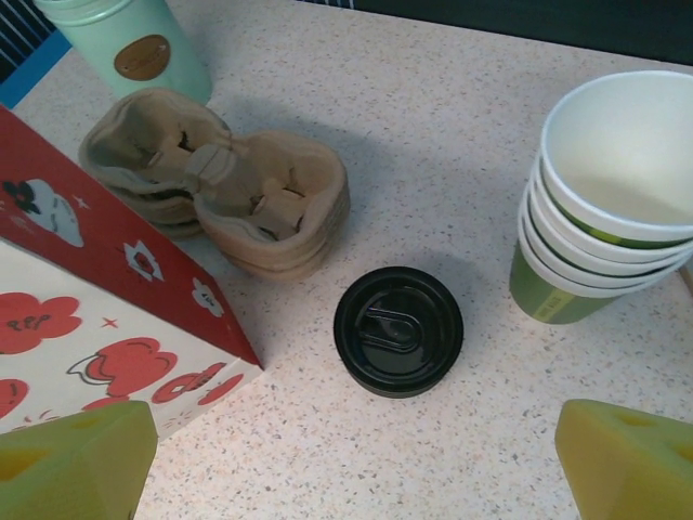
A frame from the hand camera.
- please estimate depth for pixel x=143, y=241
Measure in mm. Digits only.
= 278
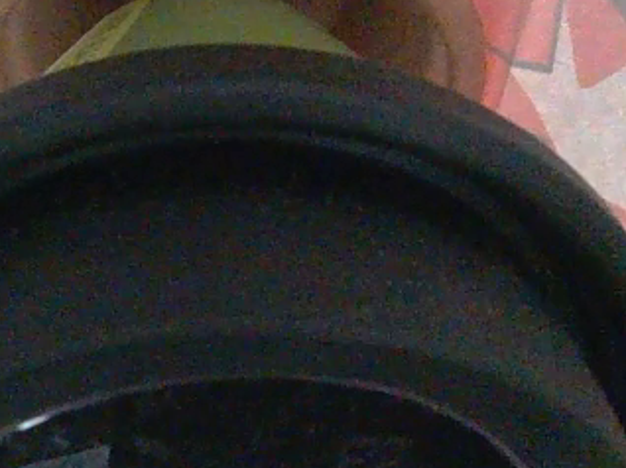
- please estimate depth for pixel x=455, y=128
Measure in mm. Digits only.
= 62
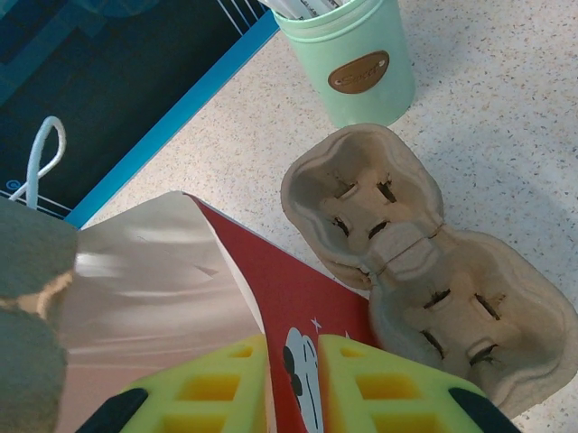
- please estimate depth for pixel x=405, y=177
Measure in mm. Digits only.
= 258
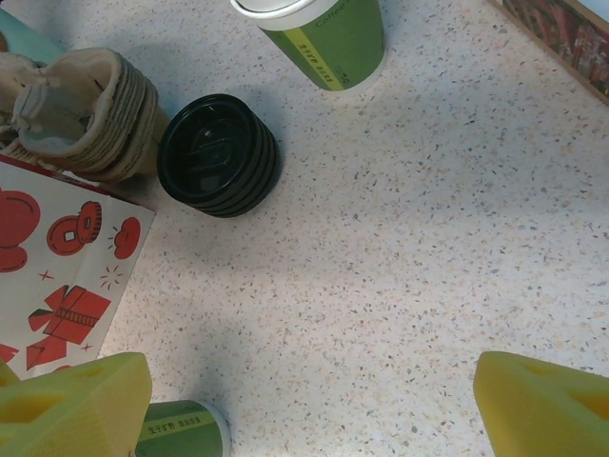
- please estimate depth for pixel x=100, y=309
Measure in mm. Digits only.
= 350
